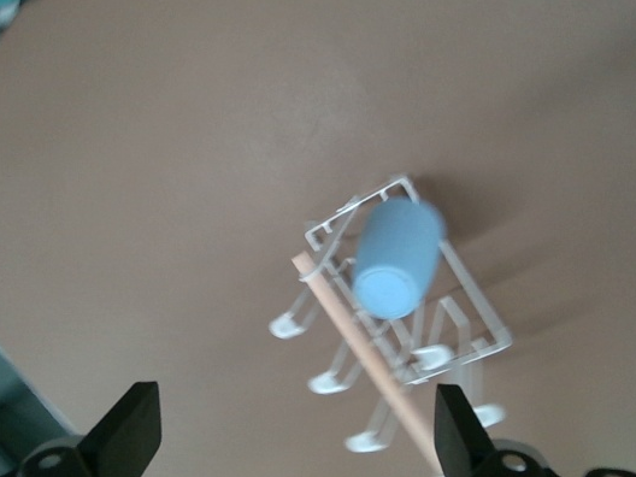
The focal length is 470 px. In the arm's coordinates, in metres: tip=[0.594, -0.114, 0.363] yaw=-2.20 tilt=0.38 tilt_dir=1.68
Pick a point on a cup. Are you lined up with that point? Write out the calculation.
Cup: pixel (395, 255)
Where the gripper would land: (412, 182)
Error right in the image ≈ 0.004 m
Error up in the image ≈ -0.026 m
Image right, in the arm's axes = (cos(yaw), sin(yaw)) = (cos(-2.20), sin(-2.20)) = (-0.589, -0.808)
Image up, in the arm's axes = (-sin(yaw), cos(yaw)) = (0.808, -0.589)
Move = error right × image right + error up × image up = 0.004 × (-0.589, -0.808) + (-0.026) × (0.808, -0.589) = (-0.023, 0.012) m
New position = tip + move = (0.594, -0.114) + (-0.023, 0.012) = (0.571, -0.102) m
Length of the move = √((-0.023)² + 0.012²) = 0.026 m
Lined up (within 0.02 m)? 0.026 ≥ 0.02, so no
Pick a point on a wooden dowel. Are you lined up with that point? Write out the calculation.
Wooden dowel: pixel (371, 361)
Where the gripper would land: (412, 182)
Error right in the image ≈ -0.009 m
Error up in the image ≈ -0.112 m
Image right, in the arm's axes = (cos(yaw), sin(yaw)) = (cos(-2.20), sin(-2.20)) = (-0.589, -0.808)
Image up, in the arm's axes = (-sin(yaw), cos(yaw)) = (0.808, -0.589)
Move = error right × image right + error up × image up = -0.009 × (-0.589, -0.808) + (-0.112) × (0.808, -0.589) = (-0.085, 0.073) m
New position = tip + move = (0.594, -0.114) + (-0.085, 0.073) = (0.509, -0.041) m
Length of the move = √((-0.085)² + 0.073²) = 0.112 m
Lined up (within 0.02 m)? 0.112 ≥ 0.02, so no
